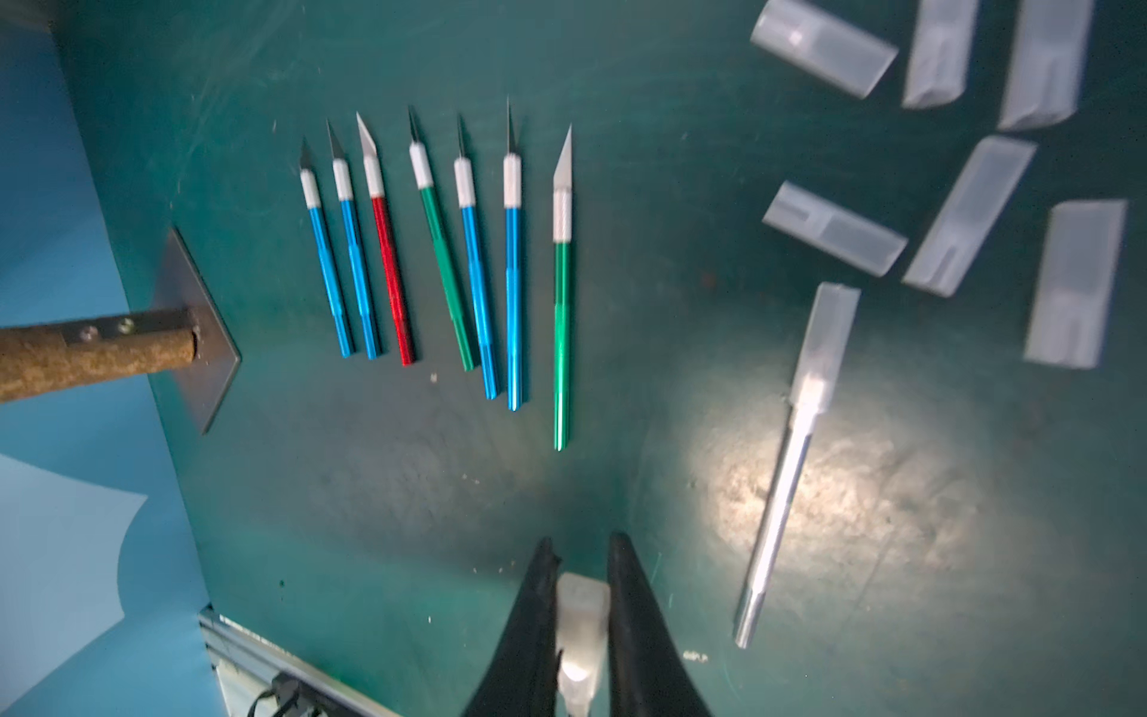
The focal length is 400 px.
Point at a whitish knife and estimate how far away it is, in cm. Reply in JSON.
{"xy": [781, 491], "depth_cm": 15.5}
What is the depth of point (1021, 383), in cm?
12.0
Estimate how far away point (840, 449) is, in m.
0.146
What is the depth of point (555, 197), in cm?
17.6
